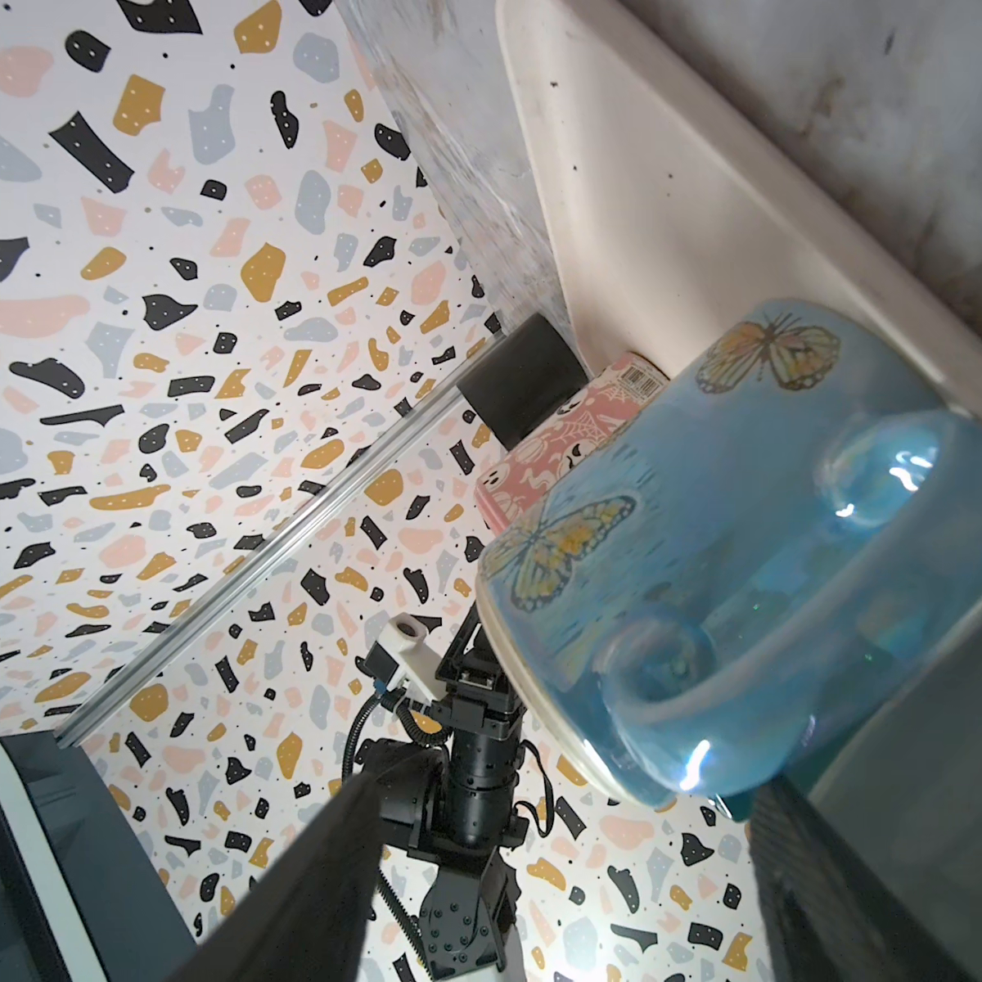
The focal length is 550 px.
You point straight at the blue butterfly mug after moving 4 centimeters right and 2 centimeters up.
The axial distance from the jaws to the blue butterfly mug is 3 centimeters.
